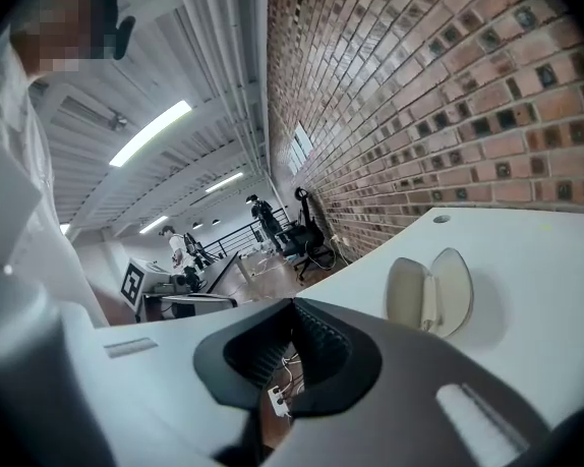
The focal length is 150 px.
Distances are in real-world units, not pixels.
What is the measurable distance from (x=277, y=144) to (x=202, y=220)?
273.1 cm

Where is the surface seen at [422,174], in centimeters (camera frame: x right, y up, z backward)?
(49.2, 21.6, -45.2)

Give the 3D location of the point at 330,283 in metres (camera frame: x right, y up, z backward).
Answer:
(0.106, -0.139, -0.414)

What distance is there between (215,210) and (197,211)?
1.550ft

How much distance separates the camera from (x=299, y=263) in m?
2.36

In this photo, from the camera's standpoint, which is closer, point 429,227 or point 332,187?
point 429,227

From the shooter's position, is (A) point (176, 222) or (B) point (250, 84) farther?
(A) point (176, 222)

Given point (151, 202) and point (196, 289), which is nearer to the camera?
point (196, 289)

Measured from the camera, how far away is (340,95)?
23.25 inches

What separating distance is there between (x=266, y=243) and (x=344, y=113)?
3457mm

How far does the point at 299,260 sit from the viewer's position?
2.41m

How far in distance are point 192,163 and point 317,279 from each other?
11.916ft

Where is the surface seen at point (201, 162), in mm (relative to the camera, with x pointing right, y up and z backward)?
(-2113, 1644, -3098)

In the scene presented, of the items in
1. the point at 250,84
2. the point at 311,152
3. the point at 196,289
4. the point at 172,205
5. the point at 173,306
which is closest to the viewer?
the point at 173,306

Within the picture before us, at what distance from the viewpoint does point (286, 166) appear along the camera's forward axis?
2485 mm

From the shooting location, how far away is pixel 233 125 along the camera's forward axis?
81.98 inches

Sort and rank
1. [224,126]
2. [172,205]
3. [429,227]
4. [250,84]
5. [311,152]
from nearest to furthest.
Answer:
[429,227], [311,152], [250,84], [224,126], [172,205]

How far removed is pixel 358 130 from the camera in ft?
2.11

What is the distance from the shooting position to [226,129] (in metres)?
2.54

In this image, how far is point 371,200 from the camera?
2.826ft

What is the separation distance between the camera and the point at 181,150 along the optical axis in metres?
2.34

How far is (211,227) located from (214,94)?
3005mm

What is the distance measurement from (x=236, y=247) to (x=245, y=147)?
243.9 cm
